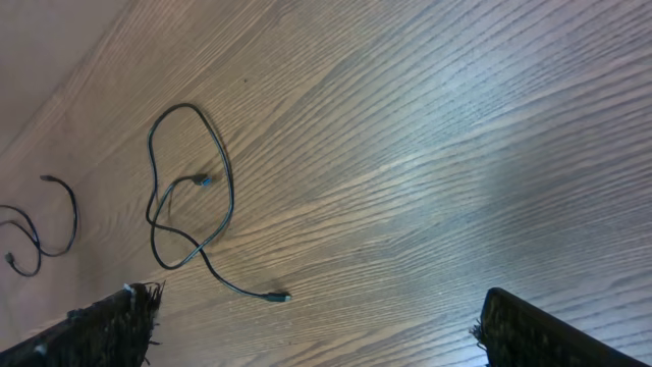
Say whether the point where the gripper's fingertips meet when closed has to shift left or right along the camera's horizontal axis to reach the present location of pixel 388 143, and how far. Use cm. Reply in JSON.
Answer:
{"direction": "right", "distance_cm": 6.7}

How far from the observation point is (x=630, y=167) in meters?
0.257

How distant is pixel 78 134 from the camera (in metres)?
0.580

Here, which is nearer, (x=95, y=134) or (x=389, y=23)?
(x=389, y=23)

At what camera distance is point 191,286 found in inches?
19.66

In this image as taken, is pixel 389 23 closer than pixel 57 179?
Yes

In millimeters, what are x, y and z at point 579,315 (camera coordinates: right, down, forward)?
(223, 116, 285)

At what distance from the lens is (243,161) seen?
42.4cm

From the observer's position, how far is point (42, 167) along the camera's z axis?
649 mm

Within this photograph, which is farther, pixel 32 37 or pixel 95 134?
pixel 95 134

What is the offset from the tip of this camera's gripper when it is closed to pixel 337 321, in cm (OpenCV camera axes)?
(1.8, 13.1, 29.8)

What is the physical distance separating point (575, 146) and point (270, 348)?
1.363ft

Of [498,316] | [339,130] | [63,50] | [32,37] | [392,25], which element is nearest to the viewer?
[498,316]

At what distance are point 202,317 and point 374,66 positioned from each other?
42.9 cm

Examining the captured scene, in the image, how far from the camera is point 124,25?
1.619 feet

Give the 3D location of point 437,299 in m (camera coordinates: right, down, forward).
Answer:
(0.117, 0.120, 0.337)

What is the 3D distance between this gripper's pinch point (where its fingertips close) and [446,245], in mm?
264

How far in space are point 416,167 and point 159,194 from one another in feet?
1.267

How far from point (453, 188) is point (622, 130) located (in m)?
0.133

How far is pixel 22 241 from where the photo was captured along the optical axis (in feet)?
2.379

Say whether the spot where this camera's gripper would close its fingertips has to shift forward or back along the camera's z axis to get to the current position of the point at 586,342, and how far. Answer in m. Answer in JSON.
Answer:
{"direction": "back", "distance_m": 0.031}

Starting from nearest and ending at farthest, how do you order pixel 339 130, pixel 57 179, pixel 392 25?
1. pixel 392 25
2. pixel 339 130
3. pixel 57 179

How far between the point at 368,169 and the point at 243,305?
0.864ft

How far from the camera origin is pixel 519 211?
0.295 metres

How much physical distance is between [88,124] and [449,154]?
23.11 inches

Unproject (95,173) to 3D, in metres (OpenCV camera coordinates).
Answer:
(-0.399, -0.014, 0.573)

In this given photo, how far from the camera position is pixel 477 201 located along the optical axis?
12.18 inches
